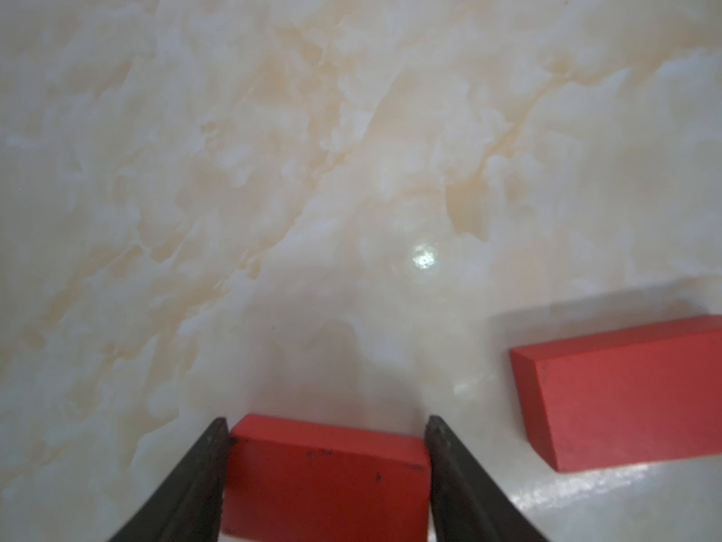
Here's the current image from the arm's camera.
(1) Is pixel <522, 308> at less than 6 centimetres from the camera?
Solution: no
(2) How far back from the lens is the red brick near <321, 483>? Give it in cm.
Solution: 8.6 centimetres
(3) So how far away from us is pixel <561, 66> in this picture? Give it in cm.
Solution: 10.8 centimetres
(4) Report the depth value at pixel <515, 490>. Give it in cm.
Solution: 10.1 centimetres
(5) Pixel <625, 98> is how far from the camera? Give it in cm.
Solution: 10.7 centimetres
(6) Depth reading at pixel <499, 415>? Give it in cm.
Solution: 10.2 centimetres
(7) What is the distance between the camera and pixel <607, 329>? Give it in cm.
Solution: 10.4 centimetres
